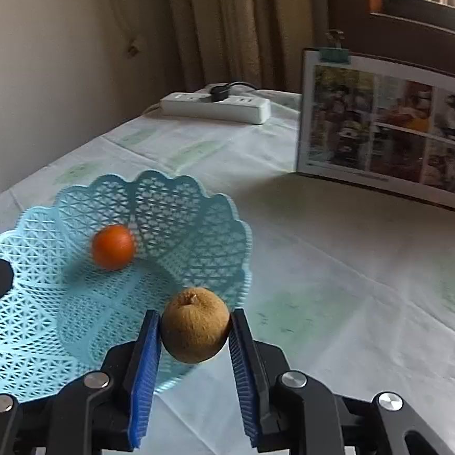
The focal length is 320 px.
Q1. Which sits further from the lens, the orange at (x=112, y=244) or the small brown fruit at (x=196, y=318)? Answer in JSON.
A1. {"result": "orange"}

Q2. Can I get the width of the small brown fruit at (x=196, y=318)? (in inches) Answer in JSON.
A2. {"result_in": 0.9}

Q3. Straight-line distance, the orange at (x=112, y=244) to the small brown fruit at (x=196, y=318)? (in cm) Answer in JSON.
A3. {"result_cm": 16.3}

